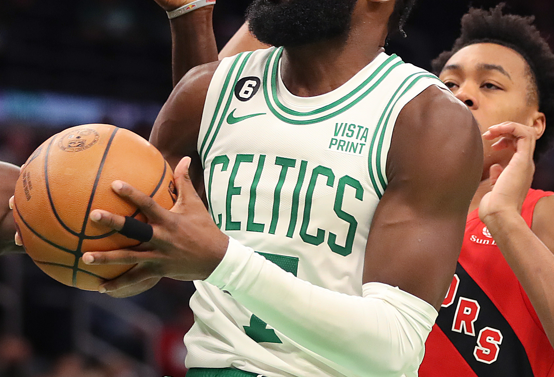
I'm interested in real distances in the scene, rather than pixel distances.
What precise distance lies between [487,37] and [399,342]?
2.34m

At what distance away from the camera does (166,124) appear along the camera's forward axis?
3889 millimetres

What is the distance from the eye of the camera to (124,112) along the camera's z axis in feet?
42.2

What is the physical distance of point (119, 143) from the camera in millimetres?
3083

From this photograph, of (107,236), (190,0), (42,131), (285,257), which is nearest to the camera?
(107,236)

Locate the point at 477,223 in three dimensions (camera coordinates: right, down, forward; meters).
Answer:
(0.83, 0.14, 4.65)

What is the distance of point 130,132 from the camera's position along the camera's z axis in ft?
10.5

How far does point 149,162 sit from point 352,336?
737 millimetres

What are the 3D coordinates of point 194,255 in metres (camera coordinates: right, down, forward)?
(-0.21, 0.17, 2.84)

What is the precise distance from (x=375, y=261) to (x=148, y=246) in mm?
799

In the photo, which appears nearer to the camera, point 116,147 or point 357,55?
point 116,147

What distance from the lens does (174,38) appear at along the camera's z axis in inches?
176

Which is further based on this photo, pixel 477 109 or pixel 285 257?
pixel 477 109

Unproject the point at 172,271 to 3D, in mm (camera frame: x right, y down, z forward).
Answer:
(-269, 212, 2849)

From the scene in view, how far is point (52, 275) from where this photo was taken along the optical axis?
10.5 feet

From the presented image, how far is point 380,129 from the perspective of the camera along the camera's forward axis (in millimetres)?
3503

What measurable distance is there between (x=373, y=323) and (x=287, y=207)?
1.89 ft

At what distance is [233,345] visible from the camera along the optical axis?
11.4ft

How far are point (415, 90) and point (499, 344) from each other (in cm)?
133

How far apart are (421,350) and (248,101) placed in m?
1.05

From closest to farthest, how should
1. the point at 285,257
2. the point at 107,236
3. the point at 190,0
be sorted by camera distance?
1. the point at 107,236
2. the point at 285,257
3. the point at 190,0

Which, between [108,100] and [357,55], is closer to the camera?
[357,55]

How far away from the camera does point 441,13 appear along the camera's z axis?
1680 centimetres
